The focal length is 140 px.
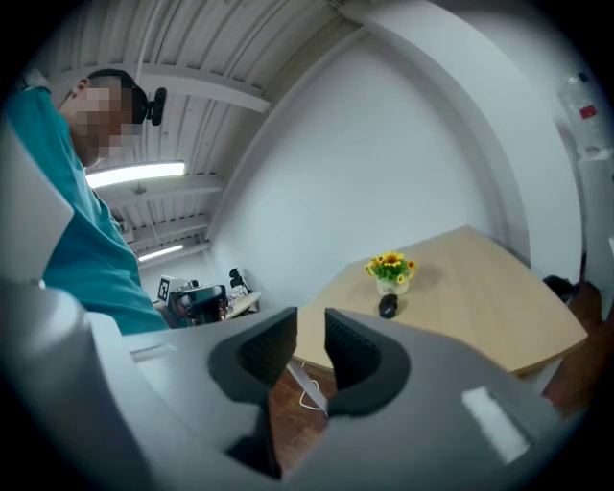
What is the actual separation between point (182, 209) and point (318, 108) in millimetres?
3372

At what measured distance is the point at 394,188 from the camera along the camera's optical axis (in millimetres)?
937

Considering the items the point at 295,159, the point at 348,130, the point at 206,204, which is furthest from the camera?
the point at 206,204

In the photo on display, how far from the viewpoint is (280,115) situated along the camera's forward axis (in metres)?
1.33

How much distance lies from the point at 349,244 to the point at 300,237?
581 mm

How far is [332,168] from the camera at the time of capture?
3.903ft

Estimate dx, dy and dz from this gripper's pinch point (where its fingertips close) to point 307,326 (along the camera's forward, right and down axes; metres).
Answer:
(0.466, -0.001, 0.320)

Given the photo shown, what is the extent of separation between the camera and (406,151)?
80.9 centimetres

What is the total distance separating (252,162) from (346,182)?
4.647ft

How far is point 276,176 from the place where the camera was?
1.61 m

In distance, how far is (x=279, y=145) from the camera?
57.39 inches

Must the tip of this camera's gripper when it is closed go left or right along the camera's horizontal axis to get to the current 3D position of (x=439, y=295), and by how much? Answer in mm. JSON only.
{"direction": "right", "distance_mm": 421}

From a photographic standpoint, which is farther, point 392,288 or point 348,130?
point 348,130

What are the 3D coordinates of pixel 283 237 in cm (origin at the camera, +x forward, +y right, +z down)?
(181.2, -32.7, -4.2)

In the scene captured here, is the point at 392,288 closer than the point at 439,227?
Yes

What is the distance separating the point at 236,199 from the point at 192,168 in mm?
908

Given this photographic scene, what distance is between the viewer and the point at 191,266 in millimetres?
3874

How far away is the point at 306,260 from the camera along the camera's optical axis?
167.7cm

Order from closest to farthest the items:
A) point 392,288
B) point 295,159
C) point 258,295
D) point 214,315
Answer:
point 214,315, point 392,288, point 295,159, point 258,295

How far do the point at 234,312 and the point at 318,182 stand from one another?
151.8 centimetres

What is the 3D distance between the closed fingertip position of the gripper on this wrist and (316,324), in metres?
0.55

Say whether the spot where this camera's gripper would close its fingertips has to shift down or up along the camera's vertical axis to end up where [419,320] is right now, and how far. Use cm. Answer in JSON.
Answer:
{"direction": "down", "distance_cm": 17.1}

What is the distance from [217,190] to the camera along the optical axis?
2.29 metres

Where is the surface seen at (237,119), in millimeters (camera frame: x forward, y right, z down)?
(1450, -944, -1596)

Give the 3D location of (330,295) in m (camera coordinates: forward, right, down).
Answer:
(0.809, 0.124, 0.323)

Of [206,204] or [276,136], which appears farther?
[206,204]

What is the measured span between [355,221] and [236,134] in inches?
80.09
